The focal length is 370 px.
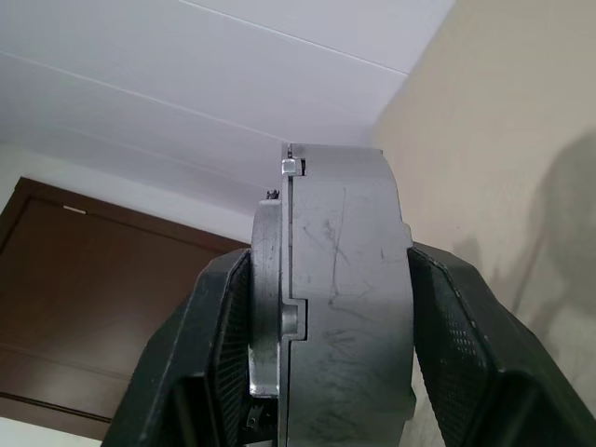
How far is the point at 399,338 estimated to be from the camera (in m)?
0.078

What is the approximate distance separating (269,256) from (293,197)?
0.015m

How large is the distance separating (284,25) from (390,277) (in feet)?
2.349

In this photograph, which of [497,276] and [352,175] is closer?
[352,175]

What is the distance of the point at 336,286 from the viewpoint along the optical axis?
79 mm

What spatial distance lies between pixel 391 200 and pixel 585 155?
0.209 m

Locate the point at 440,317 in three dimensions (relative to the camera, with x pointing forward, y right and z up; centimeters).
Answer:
(7.3, 2.9, -1.9)

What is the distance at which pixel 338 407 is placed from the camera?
0.077 meters

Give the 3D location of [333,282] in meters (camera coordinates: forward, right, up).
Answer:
(0.079, 0.009, -0.013)

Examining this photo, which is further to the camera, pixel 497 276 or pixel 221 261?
pixel 497 276

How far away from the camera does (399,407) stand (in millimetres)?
78

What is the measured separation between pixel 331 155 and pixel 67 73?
3.464ft

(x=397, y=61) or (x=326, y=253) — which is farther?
(x=397, y=61)

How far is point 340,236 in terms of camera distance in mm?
84

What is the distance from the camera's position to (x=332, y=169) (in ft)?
0.314

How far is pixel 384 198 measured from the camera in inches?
3.56

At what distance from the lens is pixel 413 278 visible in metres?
0.086

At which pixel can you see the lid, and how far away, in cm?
(267,306), 8.6 cm
